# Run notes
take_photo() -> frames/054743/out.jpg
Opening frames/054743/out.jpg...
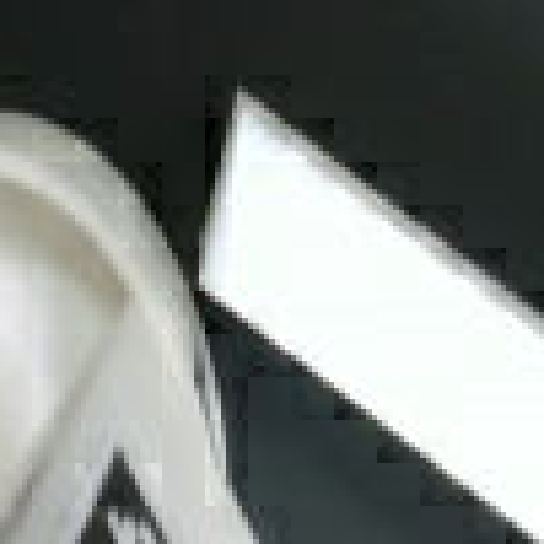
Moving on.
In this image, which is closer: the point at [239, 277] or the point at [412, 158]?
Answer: The point at [239, 277]
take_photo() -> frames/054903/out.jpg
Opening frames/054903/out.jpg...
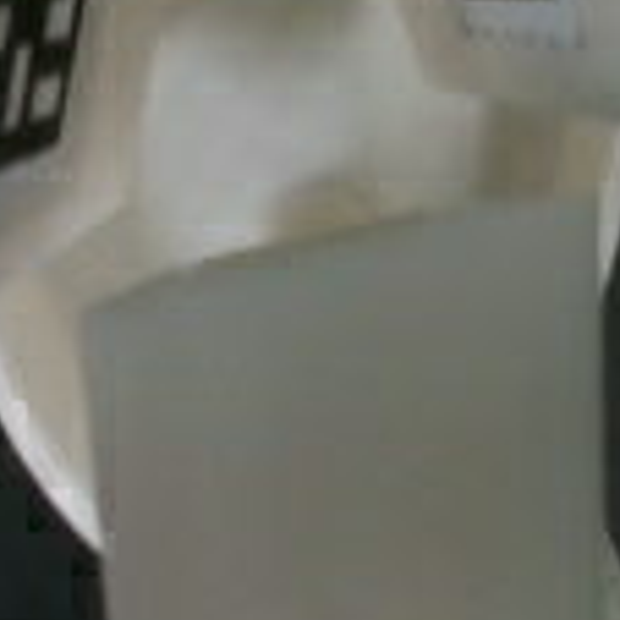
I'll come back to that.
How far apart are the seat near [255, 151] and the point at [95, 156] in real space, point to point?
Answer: 4.1 cm
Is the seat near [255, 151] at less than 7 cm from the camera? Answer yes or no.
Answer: No
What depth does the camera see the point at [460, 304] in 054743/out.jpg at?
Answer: 15.9 cm
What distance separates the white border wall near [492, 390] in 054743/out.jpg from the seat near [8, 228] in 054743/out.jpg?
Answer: 9.8 cm
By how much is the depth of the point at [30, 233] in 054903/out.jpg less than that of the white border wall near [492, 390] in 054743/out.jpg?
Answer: 7.1 cm
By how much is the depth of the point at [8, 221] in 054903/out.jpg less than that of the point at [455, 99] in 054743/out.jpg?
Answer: 10.2 cm
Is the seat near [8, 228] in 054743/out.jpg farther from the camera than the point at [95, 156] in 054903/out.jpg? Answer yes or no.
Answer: Yes
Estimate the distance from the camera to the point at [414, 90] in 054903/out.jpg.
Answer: 14.0 cm
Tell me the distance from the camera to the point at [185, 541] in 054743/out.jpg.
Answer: 14.1 cm
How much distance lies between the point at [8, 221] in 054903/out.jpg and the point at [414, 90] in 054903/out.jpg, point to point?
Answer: 7.4 cm
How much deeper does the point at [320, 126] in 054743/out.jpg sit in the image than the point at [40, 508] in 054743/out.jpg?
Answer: 7.0 cm
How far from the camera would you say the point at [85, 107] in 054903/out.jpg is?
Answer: 9.7 cm
